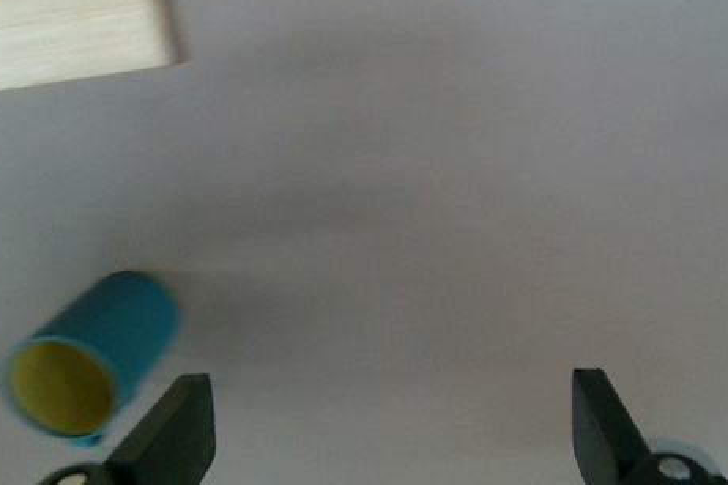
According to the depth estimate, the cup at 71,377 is 0.445 m from the camera.
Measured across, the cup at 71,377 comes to 0.075 m.
